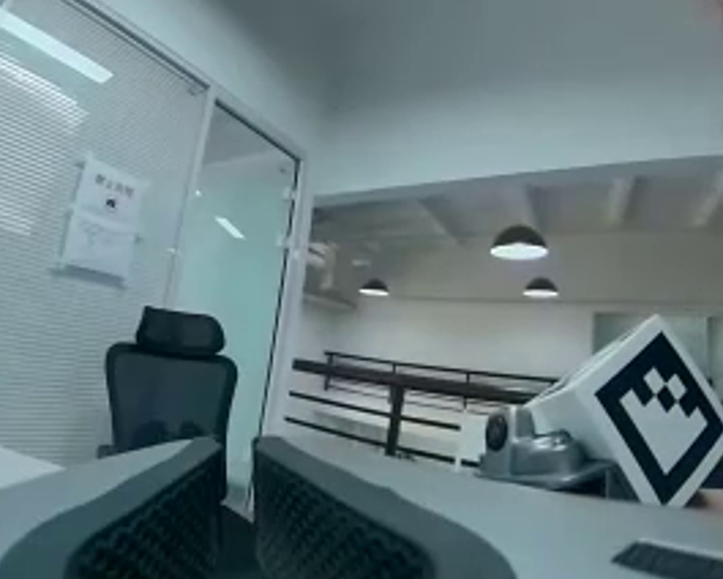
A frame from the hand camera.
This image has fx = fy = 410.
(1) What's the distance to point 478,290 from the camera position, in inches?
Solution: From the viewpoint of this photo, point 478,290 is 240.4in away.
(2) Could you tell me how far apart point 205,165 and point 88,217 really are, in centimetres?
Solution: The 3D distance between point 205,165 and point 88,217 comes to 71.9cm.
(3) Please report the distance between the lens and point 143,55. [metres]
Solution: Measured from the camera, point 143,55 is 1.452m away.
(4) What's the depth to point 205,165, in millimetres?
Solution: Measured from the camera, point 205,165 is 1871mm away.
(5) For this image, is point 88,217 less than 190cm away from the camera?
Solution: yes
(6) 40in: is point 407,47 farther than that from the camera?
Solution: yes
